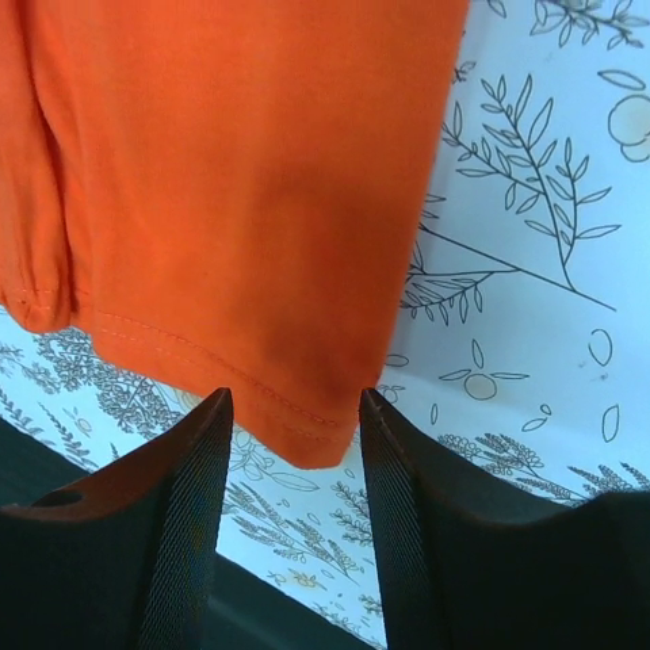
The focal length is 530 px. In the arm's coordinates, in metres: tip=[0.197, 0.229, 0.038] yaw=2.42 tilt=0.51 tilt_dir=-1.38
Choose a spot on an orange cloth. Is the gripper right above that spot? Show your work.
Orange cloth: at (186, 182)
Going straight down, the gripper lands at: (315, 370)
Error right in the picture ≈ -0.042 m
Error up in the picture ≈ 0.051 m
Picture right, in the arm's axes = (cos(yaw), sin(yaw)) = (cos(2.42), sin(2.42)) = (-0.751, 0.661)
Picture up, in the arm's axes = (-sin(yaw), cos(yaw)) = (-0.661, -0.751)
Move = error right * picture right + error up * picture up = -0.042 * (-0.751, 0.661) + 0.051 * (-0.661, -0.751) = (-0.002, -0.066) m
New position = tip + move = (0.197, 0.229) + (-0.002, -0.066) = (0.195, 0.163) m
Distance to move = sqrt((-0.002)^2 + (-0.066)^2) = 0.066 m
Lined up (within 0.02 m)? 0.066 >= 0.02, so no
